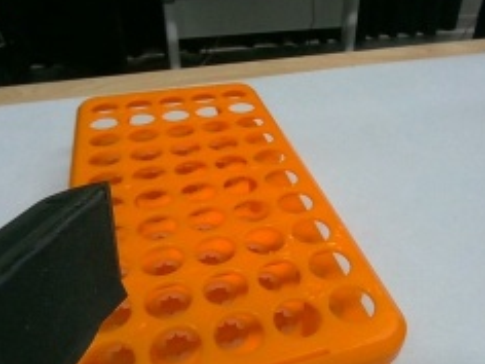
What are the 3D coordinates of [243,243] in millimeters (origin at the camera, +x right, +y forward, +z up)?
(1, 201, -28)

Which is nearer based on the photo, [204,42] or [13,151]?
[13,151]

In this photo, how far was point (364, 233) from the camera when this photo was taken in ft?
0.90

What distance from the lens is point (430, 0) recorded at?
2.36 metres

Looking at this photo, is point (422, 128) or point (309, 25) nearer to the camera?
point (422, 128)

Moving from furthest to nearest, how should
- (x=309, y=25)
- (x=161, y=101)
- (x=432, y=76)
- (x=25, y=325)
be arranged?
(x=309, y=25) → (x=432, y=76) → (x=161, y=101) → (x=25, y=325)

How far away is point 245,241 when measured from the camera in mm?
203

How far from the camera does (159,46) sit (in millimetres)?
2100

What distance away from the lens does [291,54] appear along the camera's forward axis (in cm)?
225.4

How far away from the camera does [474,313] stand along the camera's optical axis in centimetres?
22.0

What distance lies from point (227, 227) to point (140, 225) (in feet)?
0.13

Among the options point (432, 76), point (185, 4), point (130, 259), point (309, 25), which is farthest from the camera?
point (309, 25)

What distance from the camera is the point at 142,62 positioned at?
2.14m

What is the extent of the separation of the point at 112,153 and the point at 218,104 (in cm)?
8.8

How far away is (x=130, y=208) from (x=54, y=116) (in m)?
0.23

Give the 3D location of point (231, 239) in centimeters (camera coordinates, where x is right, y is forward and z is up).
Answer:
(-0.5, 20.4, -2.6)

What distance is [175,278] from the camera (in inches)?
7.30

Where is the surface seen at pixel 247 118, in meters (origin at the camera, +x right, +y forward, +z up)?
(0.004, 0.303, 0.043)

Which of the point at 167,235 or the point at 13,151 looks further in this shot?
the point at 13,151

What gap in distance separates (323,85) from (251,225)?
0.29 m

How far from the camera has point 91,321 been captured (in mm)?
83

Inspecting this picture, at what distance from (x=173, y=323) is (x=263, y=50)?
2207mm

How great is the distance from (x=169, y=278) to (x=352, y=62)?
0.46 m
